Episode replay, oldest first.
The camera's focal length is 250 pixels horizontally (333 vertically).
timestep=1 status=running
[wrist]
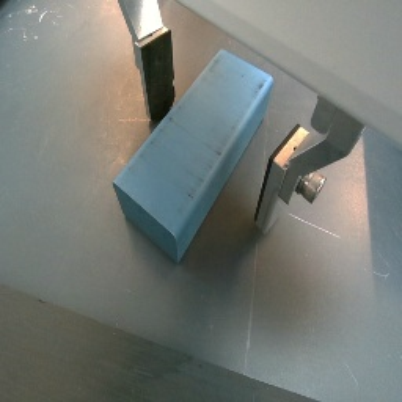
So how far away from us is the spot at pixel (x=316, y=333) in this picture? Approx. 116 mm
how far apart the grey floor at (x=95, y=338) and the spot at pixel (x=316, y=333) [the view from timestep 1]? Approx. 101 mm
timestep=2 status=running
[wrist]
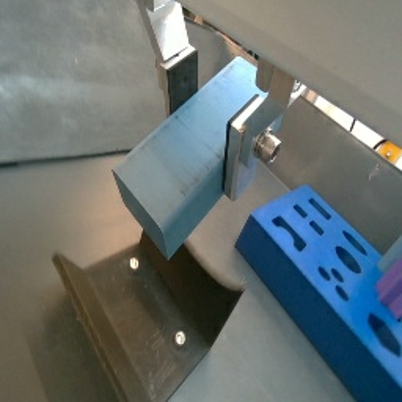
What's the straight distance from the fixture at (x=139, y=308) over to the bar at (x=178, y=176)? Approx. 155 mm
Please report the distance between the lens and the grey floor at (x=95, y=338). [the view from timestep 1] Approx. 101 mm
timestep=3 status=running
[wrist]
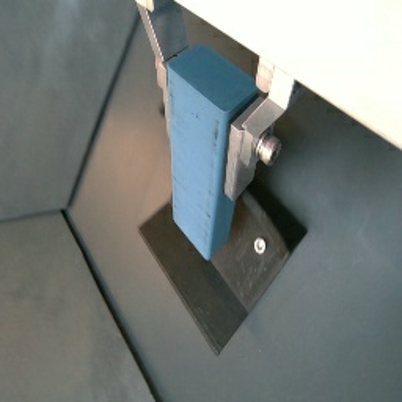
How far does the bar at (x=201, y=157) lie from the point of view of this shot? Approx. 139 mm
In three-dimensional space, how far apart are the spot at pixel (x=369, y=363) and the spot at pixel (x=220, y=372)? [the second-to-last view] Approx. 169 mm
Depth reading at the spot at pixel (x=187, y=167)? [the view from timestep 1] Approx. 122 mm
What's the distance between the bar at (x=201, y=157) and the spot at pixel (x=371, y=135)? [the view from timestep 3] Approx. 133 mm
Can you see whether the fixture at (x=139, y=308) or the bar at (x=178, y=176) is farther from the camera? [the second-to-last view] The fixture
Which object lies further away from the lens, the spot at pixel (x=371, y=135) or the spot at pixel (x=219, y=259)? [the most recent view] The spot at pixel (x=219, y=259)
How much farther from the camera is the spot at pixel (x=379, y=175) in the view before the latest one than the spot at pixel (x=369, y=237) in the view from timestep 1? 360 mm
